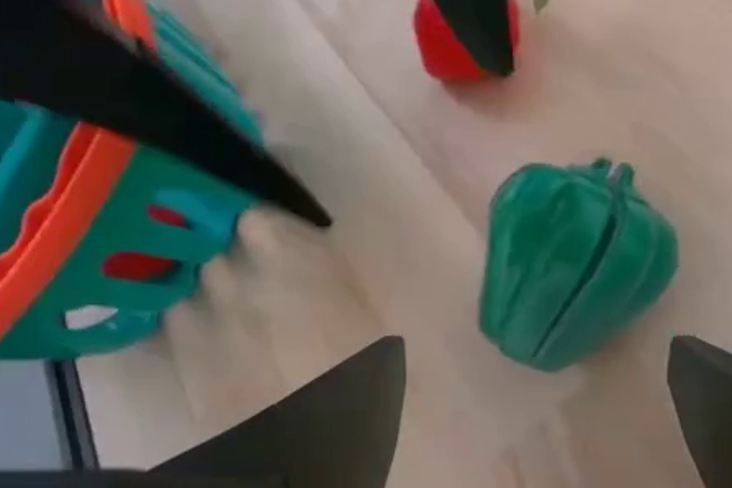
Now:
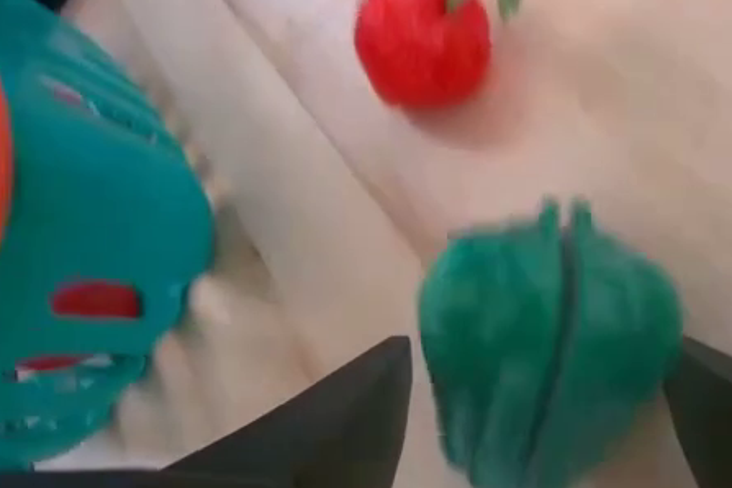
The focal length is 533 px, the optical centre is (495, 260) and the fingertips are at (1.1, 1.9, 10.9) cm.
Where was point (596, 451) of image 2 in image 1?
[597, 342]
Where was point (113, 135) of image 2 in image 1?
[196, 71]
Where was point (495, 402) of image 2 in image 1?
[533, 292]
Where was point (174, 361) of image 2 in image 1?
[223, 282]
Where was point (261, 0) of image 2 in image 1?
out of view
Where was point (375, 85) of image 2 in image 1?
[425, 62]
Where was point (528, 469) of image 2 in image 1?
[542, 345]
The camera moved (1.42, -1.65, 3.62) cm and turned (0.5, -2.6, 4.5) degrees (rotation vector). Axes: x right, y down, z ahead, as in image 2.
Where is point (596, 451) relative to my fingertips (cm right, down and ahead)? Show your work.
Same point in image 1: (597, 342)
Lens distortion: small
With the camera's turn undone = (597, 342) rotated by (-0.5, 2.6, -4.5) degrees = (629, 338)
Parallax in y = 338 - 451 = -113 px
Pixels from centre = 338 - 260 = 78 px
Depth = (focal length · move down - pixels from centre · move ahead) / parallax = (533 · (-1.65) - 78 · 3.62) / (-113) = (-879.45 - 282.36) / (-113) = -1161.81 / (-113) = 10.3 cm
Right of the camera = (x - centre x) · depth / focal length = (596 - 495) · 10.3 / 533 = 2.0 cm
Down from the camera = (y - centre y) · depth / focal length = (451 - 260) · 10.3 / 533 = 3.7 cm
From the fingertips = (right, down, depth) - fingertips = (2.0, 3.7, 10.3) - (1.1, 1.9, 10.9) = (0.9, 1.8, -0.6) cm
Between the fingers? maybe
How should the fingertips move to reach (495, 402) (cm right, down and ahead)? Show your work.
Same point in image 1: (533, 292)
Lens distortion: small
With the camera's turn undone = (533, 292) rotated by (-0.5, 2.6, -4.5) degrees = (560, 293)
Parallax in y = 293 - 402 = -109 px
Pixels from centre = 293 - 260 = 33 px
Depth = (focal length · move down - pixels from centre · move ahead) / parallax = (533 · (-1.65) - 33 · 3.62) / (-109) = (-879.45 - 119.46) / (-109) = -998.91 / (-109) = 9.2 cm
Right of the camera = (x - centre x) · depth / focal length = (495 - 495) · 9.2 / 533 = 0.0 cm
Down from the camera = (y - centre y) · depth / focal length = (402 - 260) · 9.2 / 533 = 2.5 cm
From the fingertips = (right, down, depth) - fingertips = (0.0, 2.5, 9.2) - (1.1, 1.9, 10.9) = (-1.1, 0.6, -1.7) cm
Between the fingers? yes
